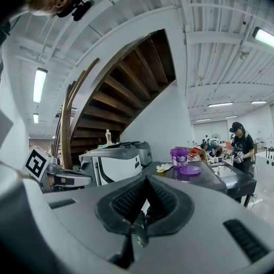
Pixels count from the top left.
I'd like to know which is nearer the camera: the spot at (94, 178) or the spot at (165, 111). Answer: The spot at (94, 178)
farther from camera: the spot at (212, 130) or the spot at (173, 118)? Answer: The spot at (212, 130)
Depth estimate for the spot at (85, 182), please. Answer: 0.2 m
